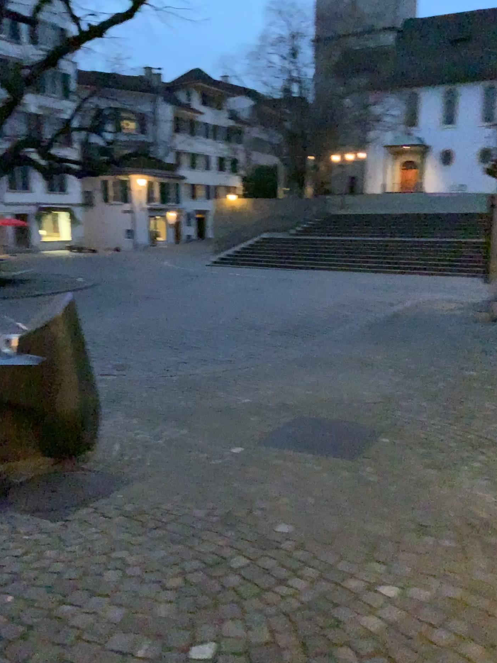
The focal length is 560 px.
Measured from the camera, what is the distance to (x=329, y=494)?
11.0 ft

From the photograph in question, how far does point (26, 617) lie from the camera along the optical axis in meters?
2.18

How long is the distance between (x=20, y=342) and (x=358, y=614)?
9.54 feet

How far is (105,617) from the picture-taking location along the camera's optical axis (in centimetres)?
217

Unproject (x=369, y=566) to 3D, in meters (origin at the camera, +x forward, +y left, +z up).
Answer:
(2.55, -0.54, -1.06)

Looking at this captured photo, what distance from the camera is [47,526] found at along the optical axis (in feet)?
9.83

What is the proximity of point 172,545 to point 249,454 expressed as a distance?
1.41 metres

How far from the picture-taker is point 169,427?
4.74 m

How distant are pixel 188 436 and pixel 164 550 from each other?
1.87m

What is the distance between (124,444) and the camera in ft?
14.4

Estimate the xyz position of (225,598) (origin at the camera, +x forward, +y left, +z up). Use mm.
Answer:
(2292, 93, -1081)

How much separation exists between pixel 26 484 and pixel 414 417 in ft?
9.96

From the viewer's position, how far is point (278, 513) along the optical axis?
3115 mm

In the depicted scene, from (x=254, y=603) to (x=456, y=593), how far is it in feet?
2.73

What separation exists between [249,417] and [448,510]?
216 centimetres

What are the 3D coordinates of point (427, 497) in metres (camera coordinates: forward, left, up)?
(3.27, -1.03, -0.96)

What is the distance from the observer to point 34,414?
3942 millimetres

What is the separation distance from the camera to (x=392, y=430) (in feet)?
14.6
